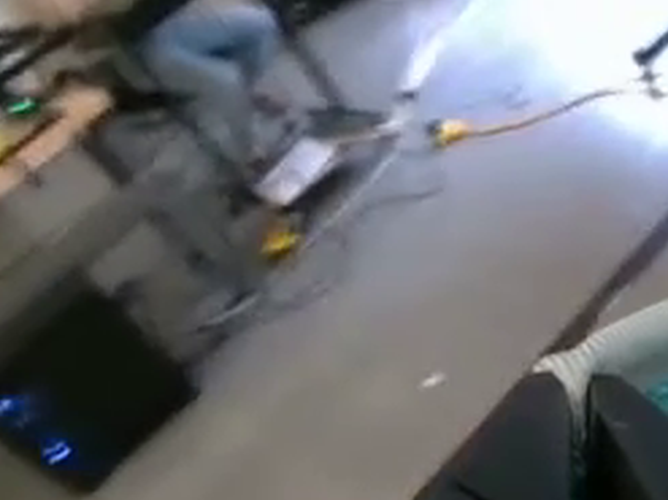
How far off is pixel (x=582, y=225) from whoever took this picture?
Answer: 93.6 inches.
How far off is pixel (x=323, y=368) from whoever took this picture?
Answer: 104.1 inches.
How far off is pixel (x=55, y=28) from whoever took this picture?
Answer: 132.4 inches.
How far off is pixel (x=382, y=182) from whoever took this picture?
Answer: 132.2 inches.
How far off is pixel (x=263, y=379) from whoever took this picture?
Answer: 110.2 inches.
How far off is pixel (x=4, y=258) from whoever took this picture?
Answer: 126.9 inches.
